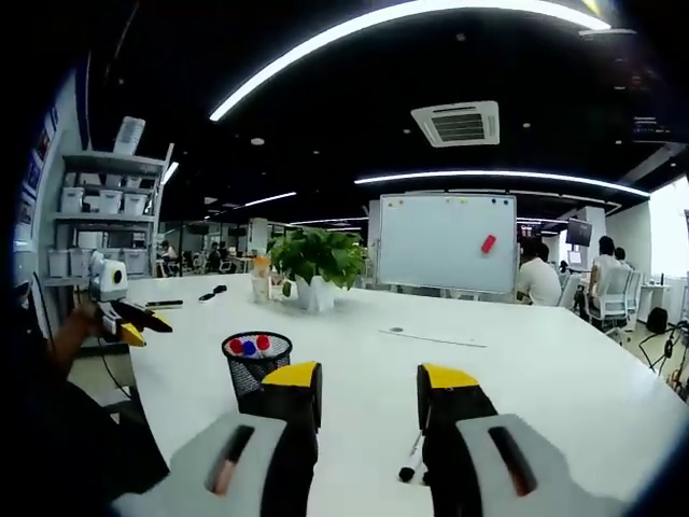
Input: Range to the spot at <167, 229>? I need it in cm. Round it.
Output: The spot at <167, 229> is at a depth of 409 cm.
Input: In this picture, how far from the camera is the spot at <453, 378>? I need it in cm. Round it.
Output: The estimated depth of the spot at <453, 378> from the camera is 9 cm.
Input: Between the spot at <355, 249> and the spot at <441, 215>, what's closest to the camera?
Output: For the spot at <355, 249> versus the spot at <441, 215>, closer to the camera is the spot at <355, 249>.
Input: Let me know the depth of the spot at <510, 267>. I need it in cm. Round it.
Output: The estimated depth of the spot at <510, 267> from the camera is 115 cm.
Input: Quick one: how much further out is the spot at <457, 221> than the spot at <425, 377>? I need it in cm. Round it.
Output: Along the optical axis, the spot at <457, 221> is offset behind the spot at <425, 377> by 120 cm.
